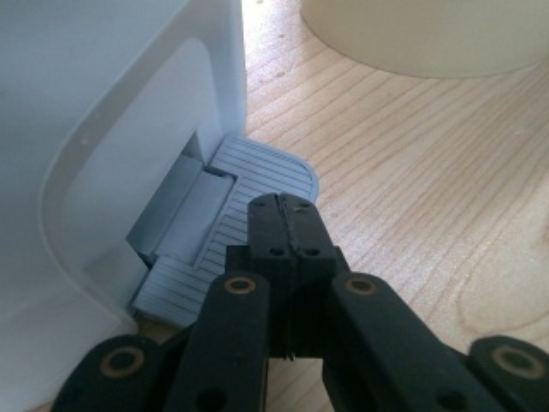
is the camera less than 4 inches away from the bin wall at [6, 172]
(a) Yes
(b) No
(a)
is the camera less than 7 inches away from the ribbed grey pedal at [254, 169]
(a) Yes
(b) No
(a)
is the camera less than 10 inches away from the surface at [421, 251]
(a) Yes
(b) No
(a)
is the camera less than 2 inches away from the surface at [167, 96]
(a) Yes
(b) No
(b)
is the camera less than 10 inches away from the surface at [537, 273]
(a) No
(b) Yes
(b)
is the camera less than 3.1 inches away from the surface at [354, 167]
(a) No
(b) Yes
(a)
